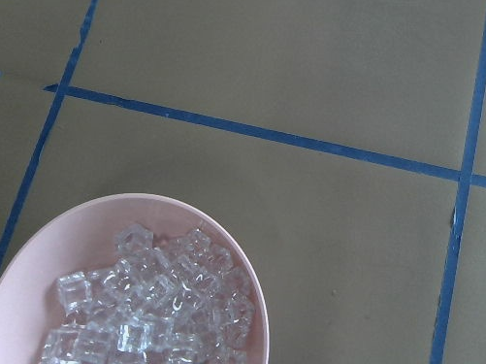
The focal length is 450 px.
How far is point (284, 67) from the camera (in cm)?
44.5
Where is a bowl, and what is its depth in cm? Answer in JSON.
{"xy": [77, 242], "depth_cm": 35.1}
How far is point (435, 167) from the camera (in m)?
0.41
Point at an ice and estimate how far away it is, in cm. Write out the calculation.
Position in the image: (74, 286)
Edges: (68, 274), (80, 309)
Apparent span = √((80 − 68)² + (309 − 274)²) = 37 px
Actual span ≈ 2.9 cm
Distance from the camera = focal length × actual span / apparent span = 450 × 2.9 / 37 = 35.3 cm
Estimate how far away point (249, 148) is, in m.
0.43
